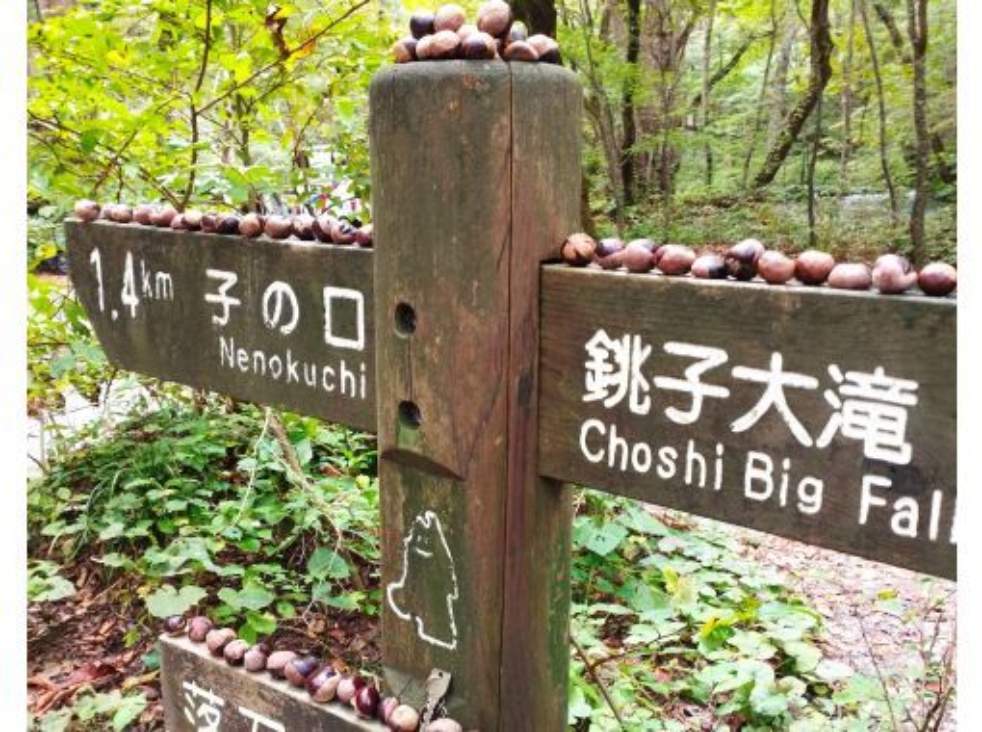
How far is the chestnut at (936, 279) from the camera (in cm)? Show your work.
Endpoints: (917, 279), (956, 279)
Physical span: about 3.7 cm
Span in pixels = 956 - 917 = 39 px
Focal length: about 810 px
Distance = focal length * physical span / span in pixels = 810 * 3.7 / 39 = 76.8 cm
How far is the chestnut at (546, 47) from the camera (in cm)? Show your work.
Endpoints: (538, 33), (557, 64)
Physical span: about 4.4 cm
Span in pixels = sqrt((557 - 538)^2 + (64 - 33)^2) = 36 px
Distance = focal length * physical span / span in pixels = 810 * 4.4 / 36 = 99.0 cm
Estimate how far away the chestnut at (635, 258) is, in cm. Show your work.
Endpoints: (620, 256), (655, 256)
Physical span: about 3.9 cm
Span in pixels = 655 - 620 = 35 px
Distance = focal length * physical span / span in pixels = 810 * 3.9 / 35 = 90.3 cm
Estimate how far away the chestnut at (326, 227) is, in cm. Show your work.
Endpoints: (324, 214), (324, 243)
Physical span: about 4.2 cm
Span in pixels = 243 - 214 = 29 px
Distance = focal length * physical span / span in pixels = 810 * 4.2 / 29 = 117.3 cm
